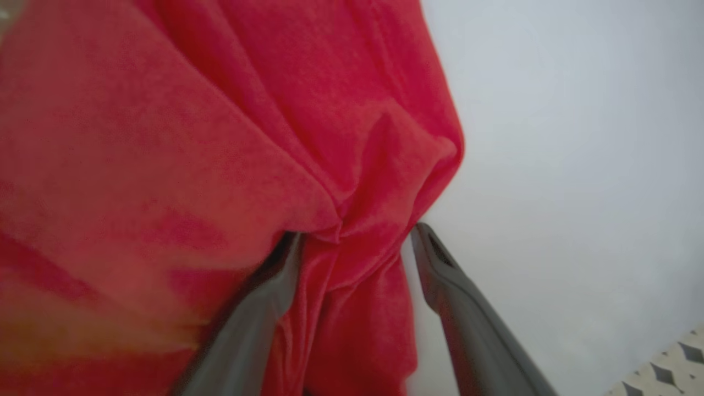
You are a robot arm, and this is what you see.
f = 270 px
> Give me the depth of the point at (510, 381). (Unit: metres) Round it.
0.05
